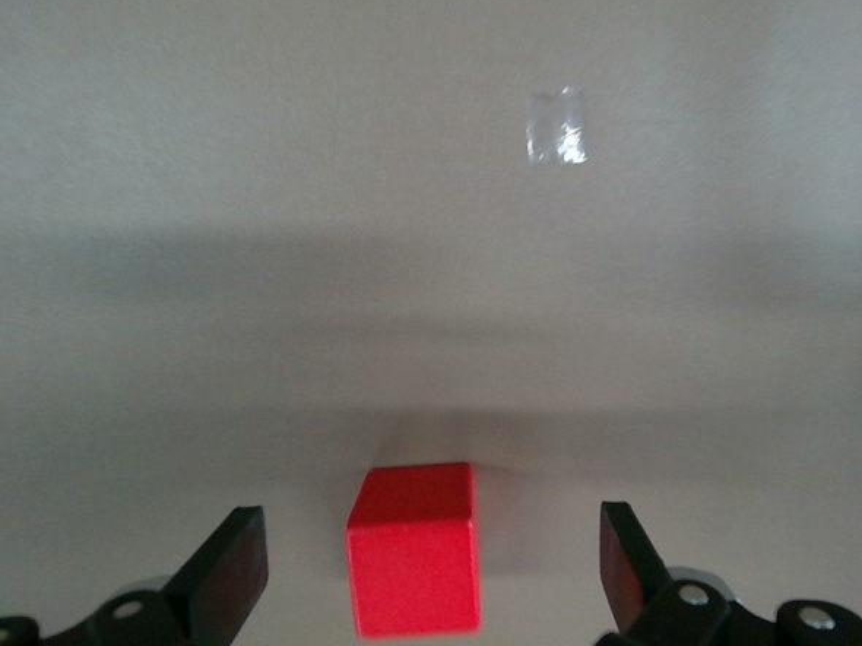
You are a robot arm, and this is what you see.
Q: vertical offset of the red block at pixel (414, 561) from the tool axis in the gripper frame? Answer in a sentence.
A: The gripper's vertical error to the red block at pixel (414, 561), expressed in its own frame, is 4.3 cm down.
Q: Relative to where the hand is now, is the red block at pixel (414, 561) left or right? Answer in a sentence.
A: To line up with the red block at pixel (414, 561), the gripper must shift left.
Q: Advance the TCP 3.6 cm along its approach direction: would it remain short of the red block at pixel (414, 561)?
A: Yep.
